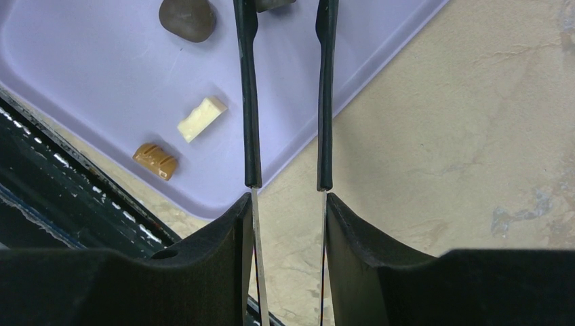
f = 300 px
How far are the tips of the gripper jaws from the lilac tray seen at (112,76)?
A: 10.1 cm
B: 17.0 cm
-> B
